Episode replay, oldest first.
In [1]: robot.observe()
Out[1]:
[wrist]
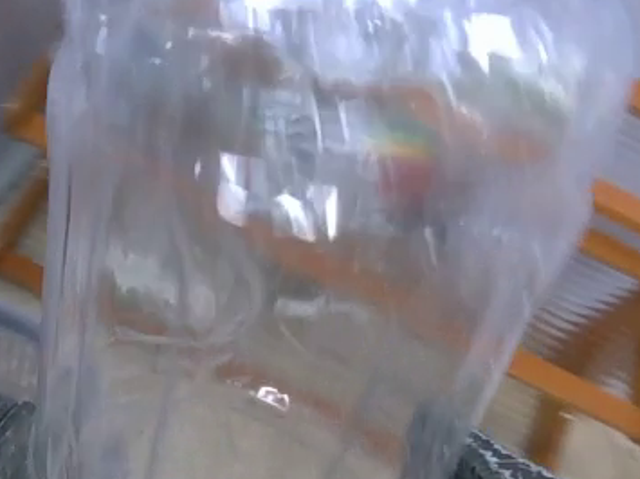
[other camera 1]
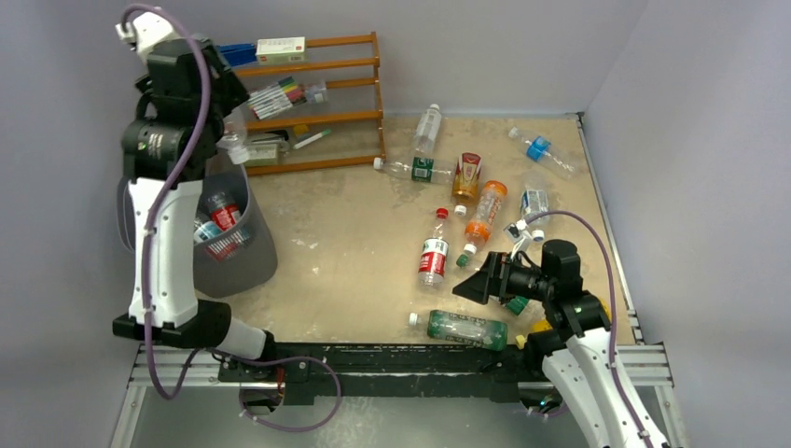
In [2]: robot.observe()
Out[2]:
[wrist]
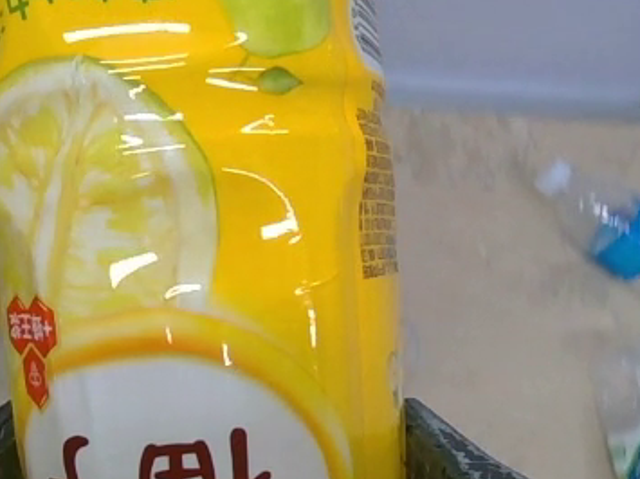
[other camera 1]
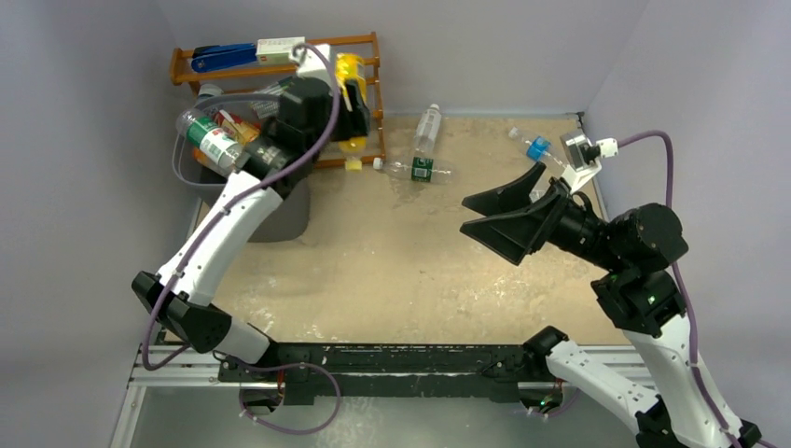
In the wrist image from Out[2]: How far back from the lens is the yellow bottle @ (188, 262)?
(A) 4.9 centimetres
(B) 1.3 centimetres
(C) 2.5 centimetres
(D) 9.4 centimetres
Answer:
D
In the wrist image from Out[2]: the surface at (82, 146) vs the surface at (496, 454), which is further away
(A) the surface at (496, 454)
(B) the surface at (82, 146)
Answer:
A
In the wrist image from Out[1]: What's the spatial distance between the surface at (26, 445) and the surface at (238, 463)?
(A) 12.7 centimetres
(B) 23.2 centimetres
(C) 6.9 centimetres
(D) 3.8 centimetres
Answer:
D
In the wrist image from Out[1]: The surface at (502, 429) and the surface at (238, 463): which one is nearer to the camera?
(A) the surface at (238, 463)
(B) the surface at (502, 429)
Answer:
A
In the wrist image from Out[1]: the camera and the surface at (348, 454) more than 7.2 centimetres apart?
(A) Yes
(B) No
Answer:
A
